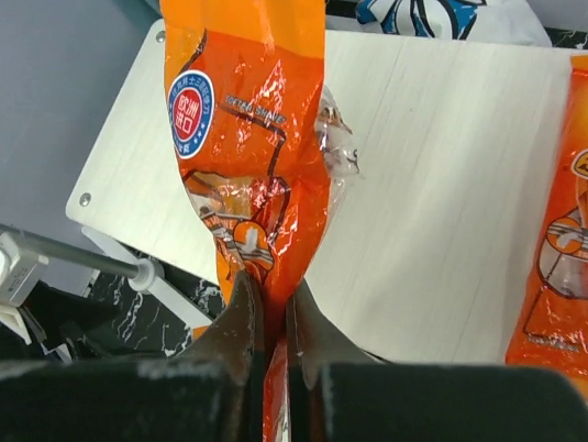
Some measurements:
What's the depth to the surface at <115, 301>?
approx. 758 millimeters
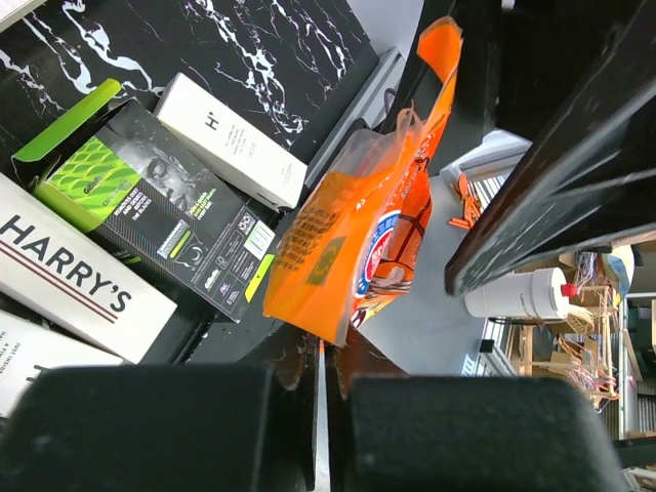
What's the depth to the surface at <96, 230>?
approx. 292 millimeters
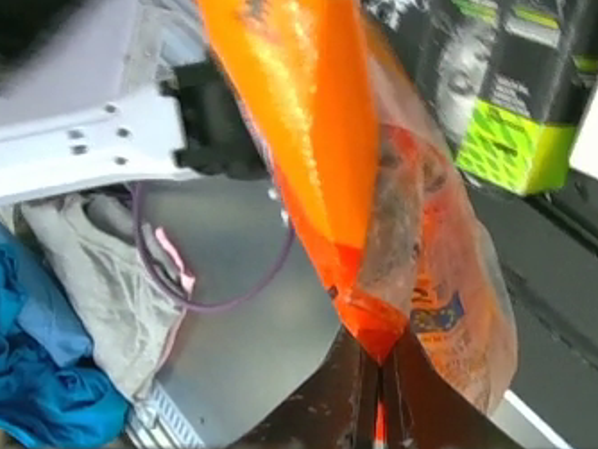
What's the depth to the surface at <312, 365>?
approx. 107 millimeters
